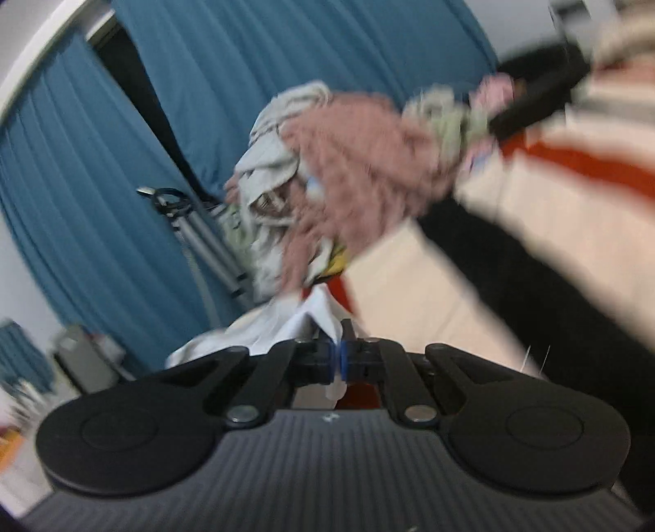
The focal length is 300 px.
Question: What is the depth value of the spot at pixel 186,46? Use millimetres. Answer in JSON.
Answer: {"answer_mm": 1086}

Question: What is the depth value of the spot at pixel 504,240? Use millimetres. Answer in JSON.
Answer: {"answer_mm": 314}

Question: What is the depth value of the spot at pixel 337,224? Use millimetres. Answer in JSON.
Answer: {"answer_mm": 879}

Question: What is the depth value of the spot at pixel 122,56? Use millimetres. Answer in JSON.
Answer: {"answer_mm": 1077}

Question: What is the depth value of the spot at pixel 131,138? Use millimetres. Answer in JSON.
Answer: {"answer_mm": 1186}

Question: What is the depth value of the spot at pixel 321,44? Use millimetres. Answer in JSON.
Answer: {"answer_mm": 1204}

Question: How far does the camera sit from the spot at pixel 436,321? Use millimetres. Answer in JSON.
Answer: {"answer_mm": 289}

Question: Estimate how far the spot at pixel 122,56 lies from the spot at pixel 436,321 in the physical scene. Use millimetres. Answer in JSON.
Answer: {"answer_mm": 1858}

